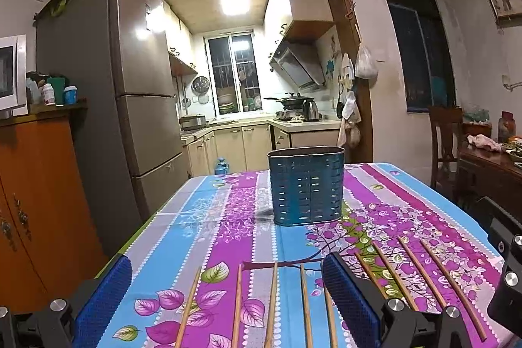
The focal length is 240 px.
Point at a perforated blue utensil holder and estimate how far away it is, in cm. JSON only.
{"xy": [304, 175], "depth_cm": 42.2}
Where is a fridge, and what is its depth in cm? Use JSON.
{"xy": [98, 39], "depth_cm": 79.1}
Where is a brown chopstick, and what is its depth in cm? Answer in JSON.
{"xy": [238, 287], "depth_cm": 31.2}
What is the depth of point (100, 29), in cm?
77.4
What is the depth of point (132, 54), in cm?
88.1
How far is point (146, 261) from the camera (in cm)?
40.5
